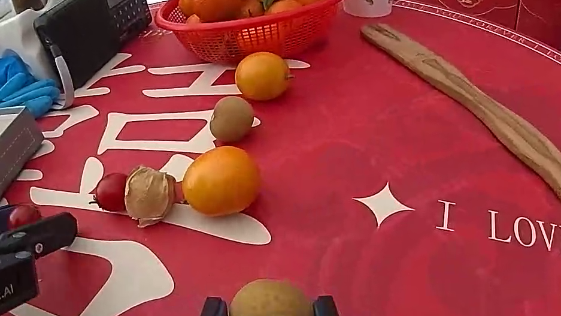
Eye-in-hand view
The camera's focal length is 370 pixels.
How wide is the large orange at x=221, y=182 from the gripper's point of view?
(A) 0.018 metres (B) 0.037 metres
(B) 0.037 metres
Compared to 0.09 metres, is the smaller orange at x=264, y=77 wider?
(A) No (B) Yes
(A) No
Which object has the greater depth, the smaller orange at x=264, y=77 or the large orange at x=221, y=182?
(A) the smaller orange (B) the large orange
(A) the smaller orange
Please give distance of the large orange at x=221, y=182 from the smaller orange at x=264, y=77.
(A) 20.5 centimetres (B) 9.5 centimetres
(B) 9.5 centimetres
